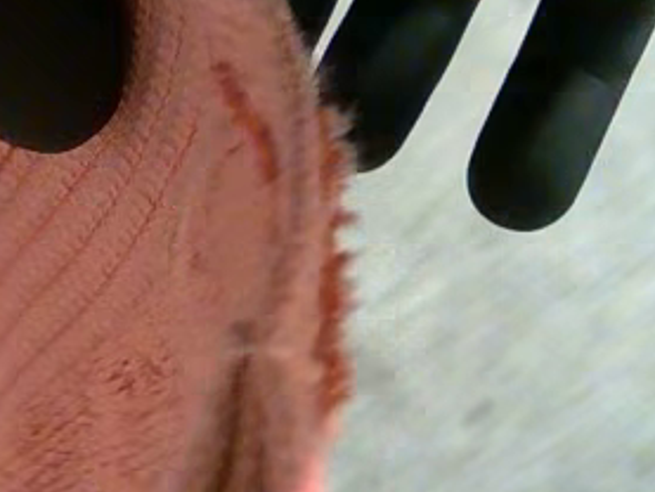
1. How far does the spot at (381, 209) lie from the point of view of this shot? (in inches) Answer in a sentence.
The estimated depth of the spot at (381, 209) from the camera is 20.0 inches.
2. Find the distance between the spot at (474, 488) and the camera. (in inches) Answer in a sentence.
The spot at (474, 488) has a depth from the camera of 20.6 inches.
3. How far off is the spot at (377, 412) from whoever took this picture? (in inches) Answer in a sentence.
The depth at the spot at (377, 412) is 20.1 inches.
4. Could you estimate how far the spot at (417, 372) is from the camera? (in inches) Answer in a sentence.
The camera sees the spot at (417, 372) at a depth of 20.2 inches.
